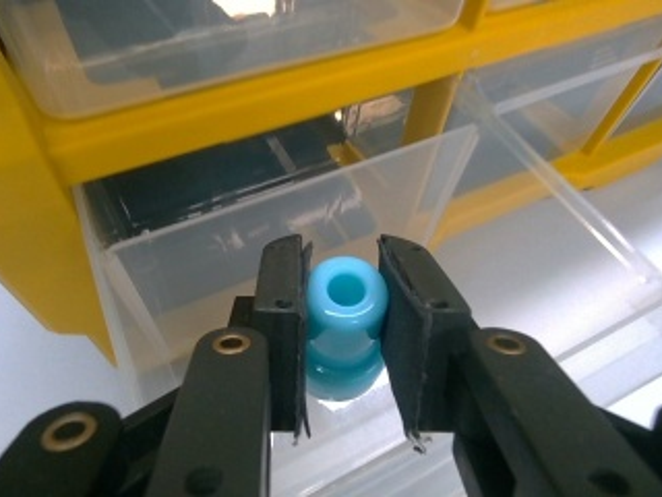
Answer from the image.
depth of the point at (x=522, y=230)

roughly 25.0 centimetres

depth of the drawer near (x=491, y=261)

roughly 23.6 centimetres

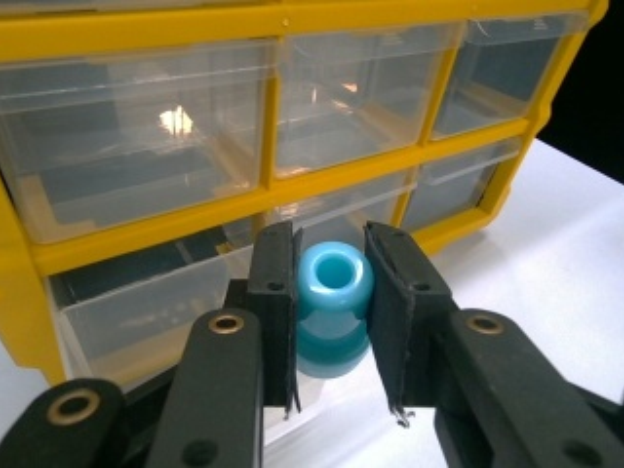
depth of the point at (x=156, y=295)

roughly 21.3 centimetres

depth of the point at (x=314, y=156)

roughly 24.7 centimetres

